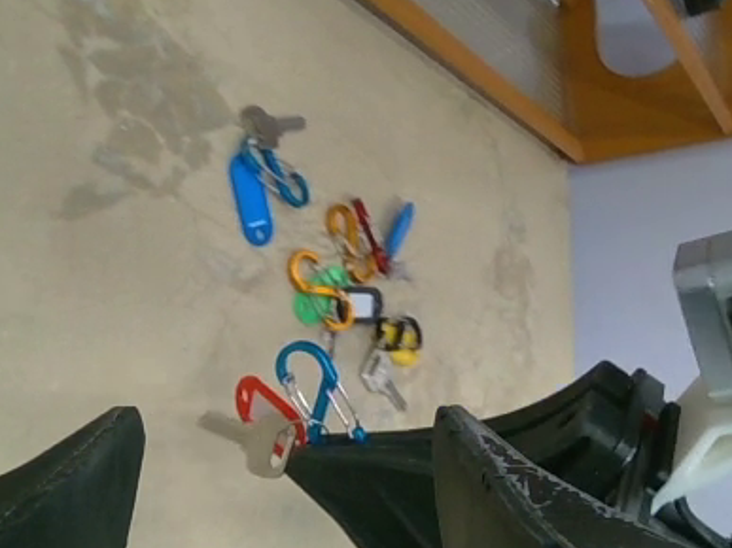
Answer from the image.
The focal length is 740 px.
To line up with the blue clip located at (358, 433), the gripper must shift right.
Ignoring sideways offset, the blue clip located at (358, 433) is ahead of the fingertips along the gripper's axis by 65mm.
